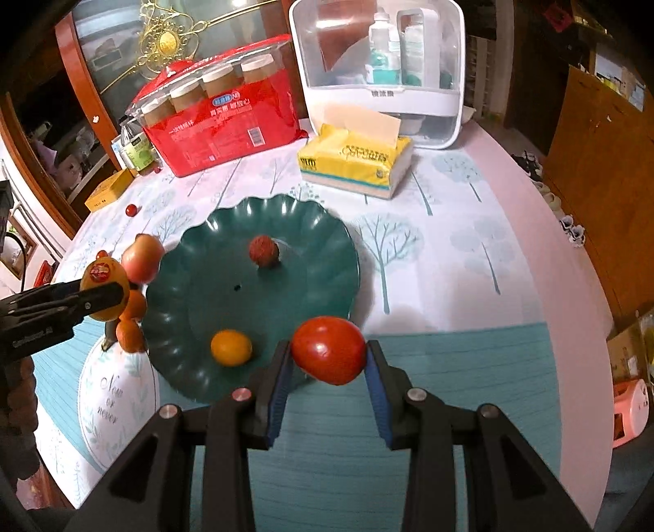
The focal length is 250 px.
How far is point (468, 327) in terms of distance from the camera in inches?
7.79

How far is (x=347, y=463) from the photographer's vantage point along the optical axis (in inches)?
6.10

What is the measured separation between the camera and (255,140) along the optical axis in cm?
39.7

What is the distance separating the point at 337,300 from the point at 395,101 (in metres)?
0.297

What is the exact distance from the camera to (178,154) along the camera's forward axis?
1.242 feet

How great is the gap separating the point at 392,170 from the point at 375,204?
0.050 metres

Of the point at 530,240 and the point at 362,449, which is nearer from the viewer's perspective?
the point at 362,449

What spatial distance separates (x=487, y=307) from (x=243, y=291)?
0.243 metres

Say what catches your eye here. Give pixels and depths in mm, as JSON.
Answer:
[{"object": "red tomato", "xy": [328, 350], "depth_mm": 104}]

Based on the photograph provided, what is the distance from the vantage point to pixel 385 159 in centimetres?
26.3

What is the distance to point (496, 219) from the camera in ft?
0.850

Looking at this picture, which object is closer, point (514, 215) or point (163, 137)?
point (514, 215)

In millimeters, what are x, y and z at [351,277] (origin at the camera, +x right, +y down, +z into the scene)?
(20, -4, 217)

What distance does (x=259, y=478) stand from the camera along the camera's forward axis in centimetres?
15.3

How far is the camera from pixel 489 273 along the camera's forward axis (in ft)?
0.730

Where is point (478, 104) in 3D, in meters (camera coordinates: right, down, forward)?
(1.745, -2.053, 1.963)

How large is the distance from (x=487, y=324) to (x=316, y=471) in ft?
0.640
